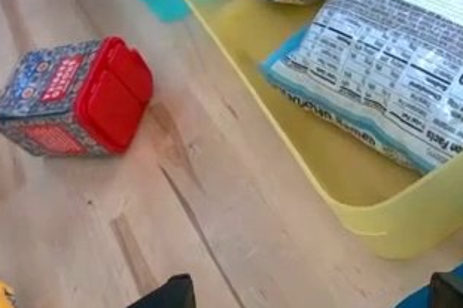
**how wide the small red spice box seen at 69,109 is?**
9.6 centimetres

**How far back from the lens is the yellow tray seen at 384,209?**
15.9 centimetres

